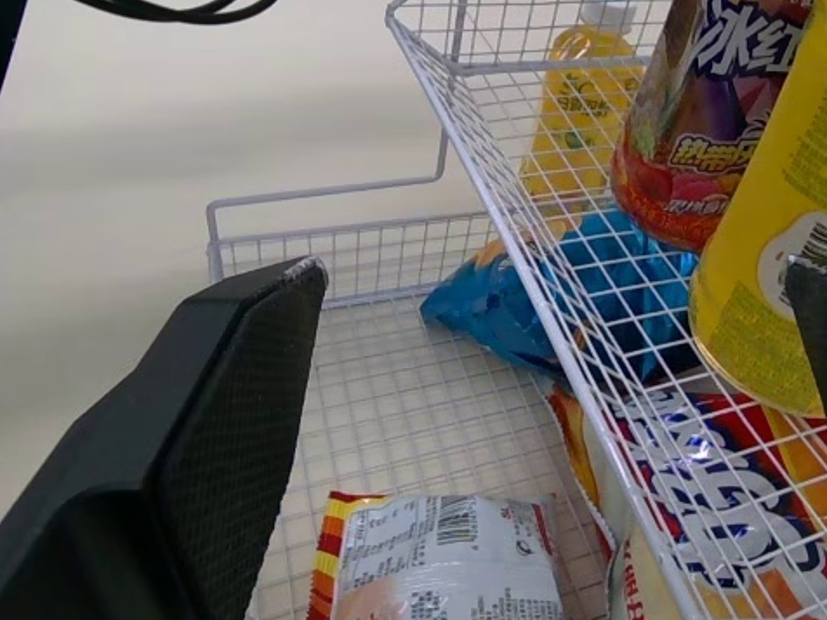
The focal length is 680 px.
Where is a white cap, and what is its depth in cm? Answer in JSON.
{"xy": [610, 11], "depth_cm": 36.3}
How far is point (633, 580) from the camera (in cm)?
22.5
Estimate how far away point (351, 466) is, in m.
0.300
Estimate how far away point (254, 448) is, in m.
0.074
